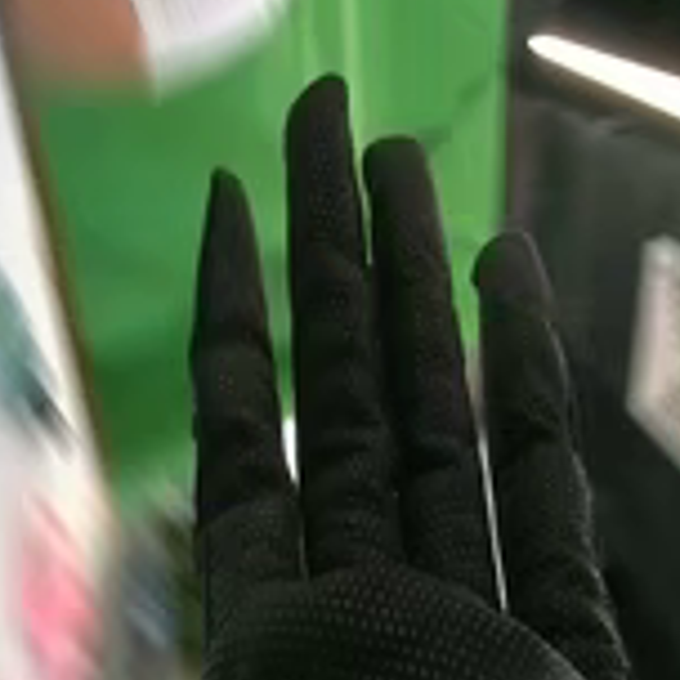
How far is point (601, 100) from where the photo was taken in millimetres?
1943

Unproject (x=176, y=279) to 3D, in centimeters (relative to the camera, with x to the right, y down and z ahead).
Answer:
(-42.0, -8.6, 136.3)

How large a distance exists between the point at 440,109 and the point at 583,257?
1.093 metres

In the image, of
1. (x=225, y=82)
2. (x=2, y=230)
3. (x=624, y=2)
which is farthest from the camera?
(x=624, y=2)

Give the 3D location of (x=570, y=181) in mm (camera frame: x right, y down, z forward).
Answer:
(998, -387, 2128)

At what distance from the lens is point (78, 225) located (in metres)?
1.291

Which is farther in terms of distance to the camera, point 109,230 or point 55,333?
point 109,230

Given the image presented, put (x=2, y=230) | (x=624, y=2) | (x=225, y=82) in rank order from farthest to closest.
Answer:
(x=624, y=2) > (x=225, y=82) > (x=2, y=230)

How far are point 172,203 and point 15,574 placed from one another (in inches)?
41.70

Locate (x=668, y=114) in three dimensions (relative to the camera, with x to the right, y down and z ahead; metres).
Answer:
(1.057, -0.410, 1.553)

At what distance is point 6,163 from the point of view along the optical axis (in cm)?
38.1

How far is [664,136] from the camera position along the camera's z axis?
1733mm

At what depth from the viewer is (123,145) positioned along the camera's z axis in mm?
1272

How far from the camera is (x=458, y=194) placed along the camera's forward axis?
1.421 metres

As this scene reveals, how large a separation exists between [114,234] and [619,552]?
216.1 centimetres

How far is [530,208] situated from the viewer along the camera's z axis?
235.9cm

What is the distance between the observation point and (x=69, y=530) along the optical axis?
41.5 cm

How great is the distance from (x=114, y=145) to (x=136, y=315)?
0.246 m

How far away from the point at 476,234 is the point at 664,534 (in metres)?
1.240

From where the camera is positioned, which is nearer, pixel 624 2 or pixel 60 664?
pixel 60 664

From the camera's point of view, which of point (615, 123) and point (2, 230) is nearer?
point (2, 230)

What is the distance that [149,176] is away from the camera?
129.9cm
